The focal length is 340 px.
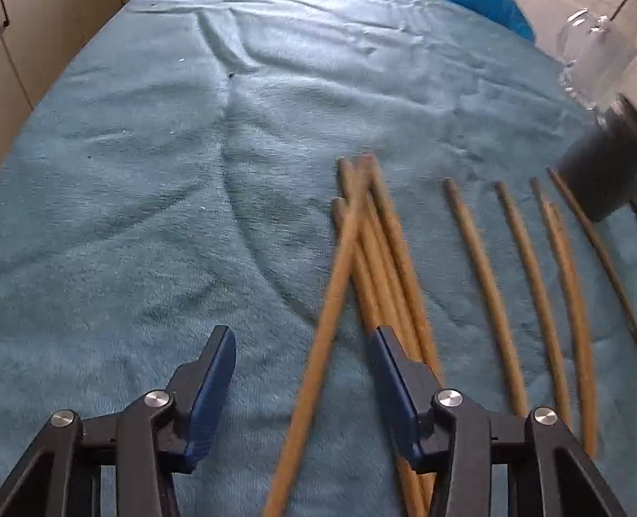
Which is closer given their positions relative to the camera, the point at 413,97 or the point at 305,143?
the point at 305,143

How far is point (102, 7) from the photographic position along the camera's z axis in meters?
0.849

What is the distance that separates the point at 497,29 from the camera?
0.380 metres

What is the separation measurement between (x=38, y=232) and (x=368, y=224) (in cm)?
16.9

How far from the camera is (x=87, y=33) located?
831mm

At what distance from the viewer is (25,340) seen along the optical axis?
103 millimetres

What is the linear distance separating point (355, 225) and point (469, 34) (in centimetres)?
36.8

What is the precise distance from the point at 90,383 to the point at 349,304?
0.388 ft

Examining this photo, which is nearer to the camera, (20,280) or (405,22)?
(20,280)

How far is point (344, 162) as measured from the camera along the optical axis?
0.180 m

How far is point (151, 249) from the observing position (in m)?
0.137

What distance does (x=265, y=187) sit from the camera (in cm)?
16.3

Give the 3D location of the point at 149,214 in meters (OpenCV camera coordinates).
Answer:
(-0.080, -0.020, 0.143)

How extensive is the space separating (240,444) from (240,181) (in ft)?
0.400

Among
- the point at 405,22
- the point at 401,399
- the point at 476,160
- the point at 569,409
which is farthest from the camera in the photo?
the point at 405,22

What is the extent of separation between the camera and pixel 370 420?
0.129 meters

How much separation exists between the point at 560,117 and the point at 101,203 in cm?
45.2

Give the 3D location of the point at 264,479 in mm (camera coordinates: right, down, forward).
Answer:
(-20, 87, 109)

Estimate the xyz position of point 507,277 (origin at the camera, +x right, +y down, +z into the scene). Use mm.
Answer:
(113, 12, 178)

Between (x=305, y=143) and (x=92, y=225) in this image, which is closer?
(x=92, y=225)

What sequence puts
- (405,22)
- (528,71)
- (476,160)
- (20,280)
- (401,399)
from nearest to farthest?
(401,399) → (20,280) → (476,160) → (405,22) → (528,71)

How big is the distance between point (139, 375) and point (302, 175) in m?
0.124

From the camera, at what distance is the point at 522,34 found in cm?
50.4
